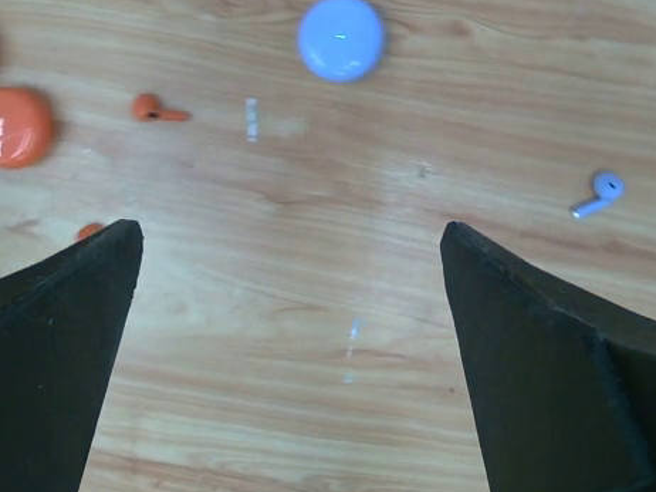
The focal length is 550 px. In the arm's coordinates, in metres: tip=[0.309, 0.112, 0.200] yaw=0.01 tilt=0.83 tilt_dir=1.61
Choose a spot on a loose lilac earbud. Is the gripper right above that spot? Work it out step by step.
Loose lilac earbud: at (607, 188)
Where the gripper would land: (313, 185)
Error right in the image ≈ 0.173 m
Error up in the image ≈ -0.001 m
Image right, in the arm's axes = (cos(yaw), sin(yaw)) = (cos(0.01), sin(0.01)) = (1.000, 0.010)
Image up, in the arm's axes = (-sin(yaw), cos(yaw)) = (-0.010, 1.000)
Move = error right × image right + error up × image up = 0.173 × (1.000, 0.010) + (-0.001) × (-0.010, 1.000) = (0.173, 0.001) m
Target = tip + move = (0.309, 0.112) + (0.173, 0.001) = (0.482, 0.113) m
Distance to move = √(0.173² + 0.001²) = 0.173 m
Lined up (within 0.02 m)? 0.173 ≥ 0.02, so no
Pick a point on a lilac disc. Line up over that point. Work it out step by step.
Lilac disc: at (341, 37)
Where the gripper would land: (313, 185)
Error right in the image ≈ 0.016 m
Error up in the image ≈ 0.085 m
Image right, in the arm's axes = (cos(yaw), sin(yaw)) = (cos(0.01), sin(0.01)) = (1.000, 0.010)
Image up, in the arm's axes = (-sin(yaw), cos(yaw)) = (-0.010, 1.000)
Move = error right × image right + error up × image up = 0.016 × (1.000, 0.010) + 0.085 × (-0.010, 1.000) = (0.015, 0.085) m
Target = tip + move = (0.309, 0.112) + (0.015, 0.085) = (0.324, 0.197) m
Distance to move = √(0.015² + 0.085²) = 0.086 m
Already lined up (within 0.02 m)? 0.086 ≥ 0.02, so no
